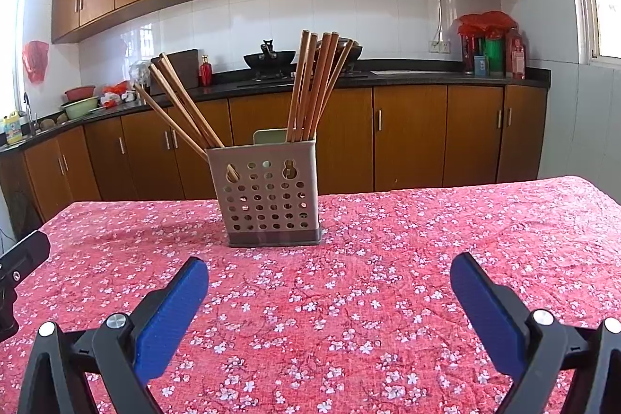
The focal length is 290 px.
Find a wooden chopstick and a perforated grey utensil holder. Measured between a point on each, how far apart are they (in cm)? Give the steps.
Wooden chopstick: pixel (302, 52), depth ≈ 26.0 cm
Perforated grey utensil holder: pixel (268, 206), depth ≈ 36.0 cm
Gap across the image ≈ 16.4 cm
Depth gap = 36.0 - 26.0 = 10.0 cm
Distance = √(gap across the image² + depth gap²) = √(16.4² + 10.0²) = 19.2 cm
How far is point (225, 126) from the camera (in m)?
1.499
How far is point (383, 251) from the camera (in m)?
0.359
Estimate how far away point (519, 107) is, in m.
1.477
